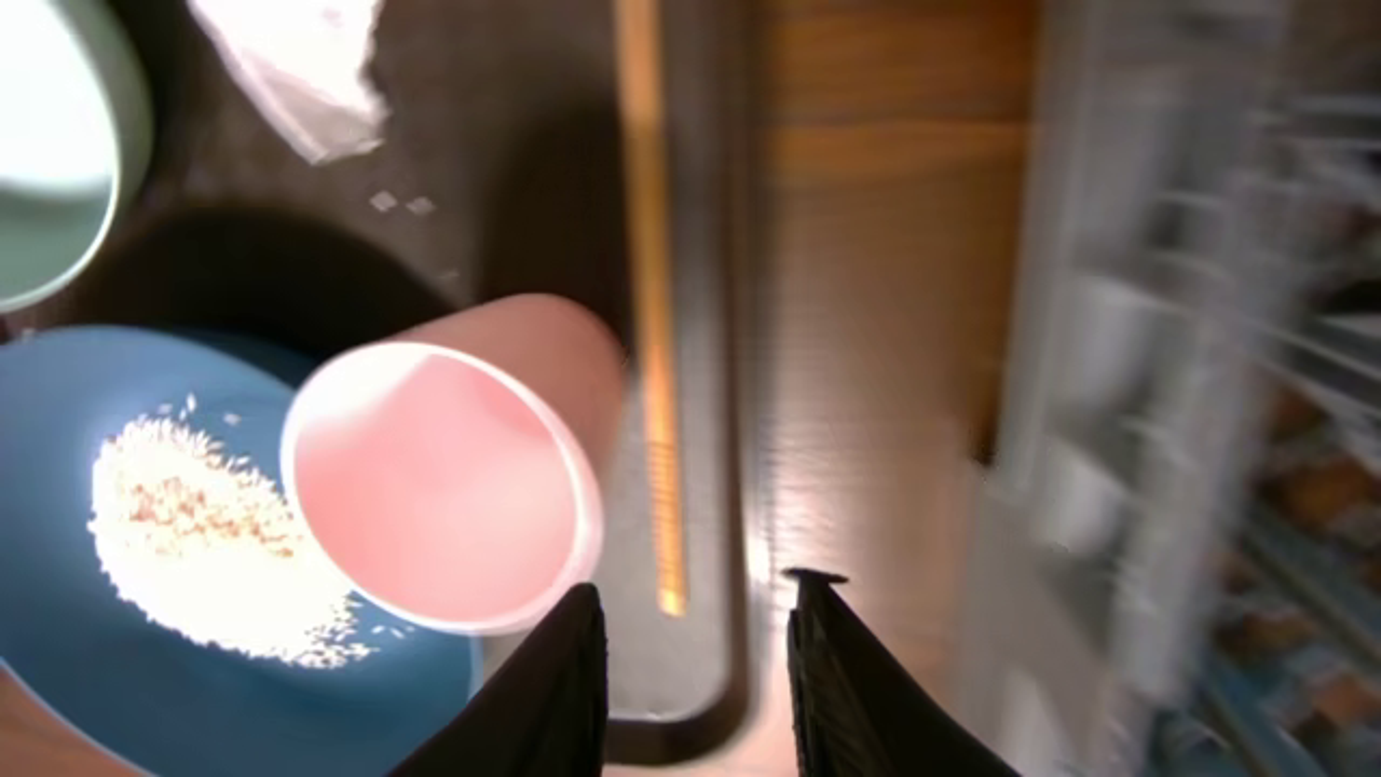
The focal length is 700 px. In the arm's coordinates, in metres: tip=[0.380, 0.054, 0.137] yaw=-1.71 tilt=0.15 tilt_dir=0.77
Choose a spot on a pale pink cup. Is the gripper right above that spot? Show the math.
Pale pink cup: at (454, 421)
Going straight down, the gripper lands at: (738, 351)
Error right in the picture ≈ -0.088 m
Error up in the picture ≈ -0.020 m
Picture right, in the arm's axes = (cos(yaw), sin(yaw)) = (cos(-1.71), sin(-1.71)) = (-0.139, -0.990)
Picture up, in the arm's axes = (-sin(yaw), cos(yaw)) = (0.990, -0.139)
Move = error right × picture right + error up × picture up = -0.088 × (-0.139, -0.990) + (-0.020) × (0.990, -0.139) = (-0.008, 0.090) m
Goal = tip + move = (0.380, 0.054) + (-0.008, 0.090) = (0.372, 0.144) m
Distance to move = √((-0.008)² + 0.090²) = 0.090 m
Lined up (within 0.02 m)? 0.090 ≥ 0.02, so no
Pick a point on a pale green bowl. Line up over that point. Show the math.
Pale green bowl: at (65, 171)
Going straight down, the gripper lands at: (738, 351)
Error right in the picture ≈ -0.226 m
Error up in the picture ≈ 0.054 m
Picture right, in the arm's axes = (cos(yaw), sin(yaw)) = (cos(-1.71), sin(-1.71)) = (-0.139, -0.990)
Picture up, in the arm's axes = (-sin(yaw), cos(yaw)) = (0.990, -0.139)
Move = error right × picture right + error up × picture up = -0.226 × (-0.139, -0.990) + 0.054 × (0.990, -0.139) = (0.085, 0.216) m
Goal = tip + move = (0.380, 0.054) + (0.085, 0.216) = (0.465, 0.270) m
Distance to move = √(0.085² + 0.216²) = 0.232 m
Lined up before the move (within 0.02 m)? 0.232 ≥ 0.02, so no
